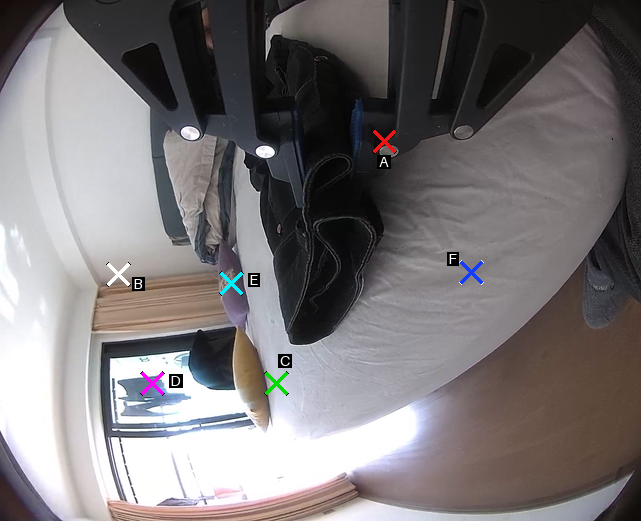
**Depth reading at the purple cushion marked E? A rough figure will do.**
Its depth is about 1229 millimeters.

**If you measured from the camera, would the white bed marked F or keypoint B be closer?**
Should be the white bed marked F.

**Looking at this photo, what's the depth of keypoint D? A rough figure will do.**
It's roughly 2286 millimeters from the lens.

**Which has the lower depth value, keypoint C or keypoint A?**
Looks like keypoint A.

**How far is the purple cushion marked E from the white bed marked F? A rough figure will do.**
Around 1246 millimeters.

